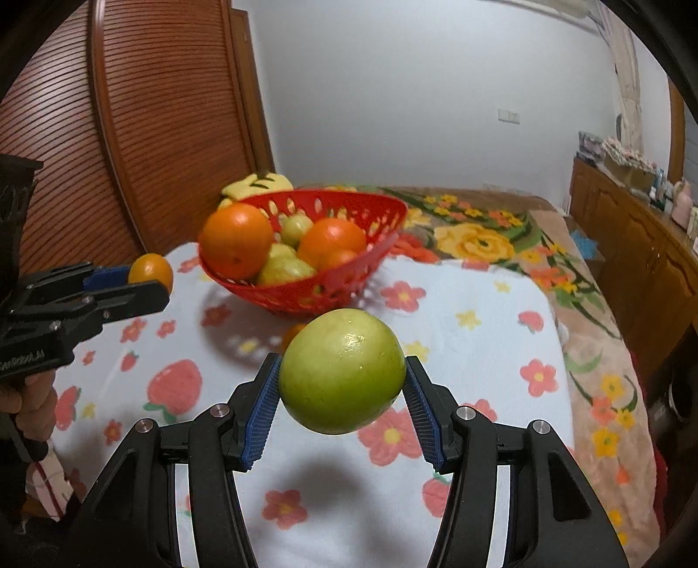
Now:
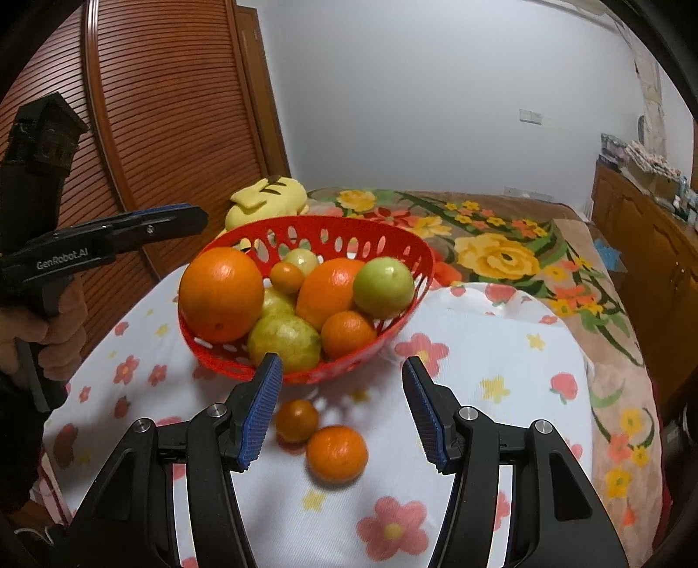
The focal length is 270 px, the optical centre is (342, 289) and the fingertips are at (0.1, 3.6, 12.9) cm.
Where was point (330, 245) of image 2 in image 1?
[323, 213]
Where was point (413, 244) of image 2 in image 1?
[393, 206]
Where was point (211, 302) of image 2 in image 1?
[233, 240]
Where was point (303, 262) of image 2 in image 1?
[301, 224]
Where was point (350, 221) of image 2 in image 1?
[340, 194]
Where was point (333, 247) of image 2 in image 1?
[326, 215]
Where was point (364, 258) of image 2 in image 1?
[352, 221]
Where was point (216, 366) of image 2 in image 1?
[234, 290]
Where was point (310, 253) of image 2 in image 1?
[307, 218]
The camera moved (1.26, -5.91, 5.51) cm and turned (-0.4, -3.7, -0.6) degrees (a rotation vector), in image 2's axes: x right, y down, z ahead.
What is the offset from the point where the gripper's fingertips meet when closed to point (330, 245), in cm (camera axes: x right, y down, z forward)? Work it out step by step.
Same point in image 1: (323, 213)
Lens distortion: small
With the camera's turn undone = (323, 213) rotated by (0.4, 3.7, 0.6) degrees = (341, 211)
Disparity in y = 211 - 245 = -34 px
Pixels from centre = 211 - 289 = -78 px
Depth = (focal length * move down - pixels from centre * move ahead) / disparity = (270 * (-5.91) - (-78) * 5.51) / (-34) = (-1595.7 - (-429.78)) / (-34) = -1165.92 / (-34) = 34.3 cm
Right of the camera = (x - centre x) * depth / focal length = (330 - 342) * 34.3 / 270 = -1.5 cm
Down from the camera = (y - centre y) * depth / focal length = (245 - 289) * 34.3 / 270 = -5.6 cm
Offset = (right, down, depth) - fingertips = (-1.5, -5.6, 34.3) - (0.1, 3.6, 12.9) = (-1.6, -9.2, 21.4) cm
Would closing now pinch that exact spot? no
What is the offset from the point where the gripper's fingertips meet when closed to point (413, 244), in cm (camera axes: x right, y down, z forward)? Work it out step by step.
Same point in image 1: (393, 206)
Lens distortion: too large to triangulate
Depth by eye: about 25.1 cm
Right of the camera: about 6.8 cm
Down from the camera: about -4.3 cm
Offset = (right, down, depth) - fingertips = (6.8, -4.3, 25.1) - (0.1, 3.6, 12.9) = (6.7, -7.9, 12.2) cm
Would closing now pinch that exact spot? no
